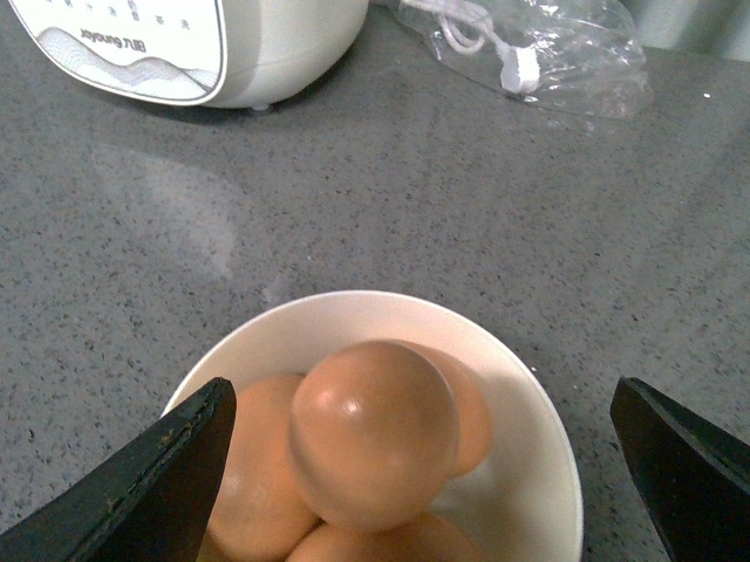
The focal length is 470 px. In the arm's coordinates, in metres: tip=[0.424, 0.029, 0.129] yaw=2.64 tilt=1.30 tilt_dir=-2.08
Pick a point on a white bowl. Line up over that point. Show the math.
White bowl: at (519, 504)
Spot straight below the gripper: (412, 391)
Gap right in the picture ≈ 0.036 m
Gap up in the picture ≈ -0.004 m
Picture right, in the arm's axes = (cos(yaw), sin(yaw)) = (cos(2.64), sin(2.64)) = (-0.877, 0.481)
Picture up, in the arm's axes = (-sin(yaw), cos(yaw)) = (-0.481, -0.877)
Move = gap right × picture right + gap up × picture up = 0.036 × (-0.877, 0.481) + (-0.004) × (-0.481, -0.877) = (-0.030, 0.021) m
Target = tip + move = (0.424, 0.029) + (-0.030, 0.021) = (0.394, 0.050) m
Length of the move = √((-0.030)² + 0.021²) = 0.037 m
Lined up to begin with (within 0.02 m)? 0.037 ≥ 0.02, so no
